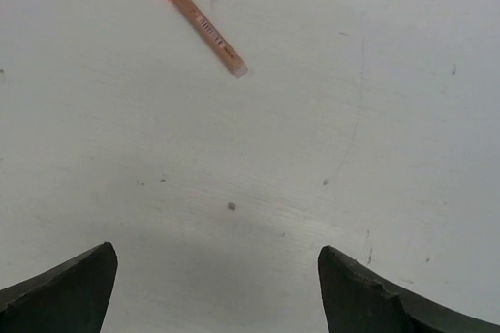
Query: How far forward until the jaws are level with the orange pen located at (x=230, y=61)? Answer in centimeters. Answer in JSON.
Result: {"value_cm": 18.5}
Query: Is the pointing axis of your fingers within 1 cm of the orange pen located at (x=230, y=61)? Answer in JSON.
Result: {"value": false}
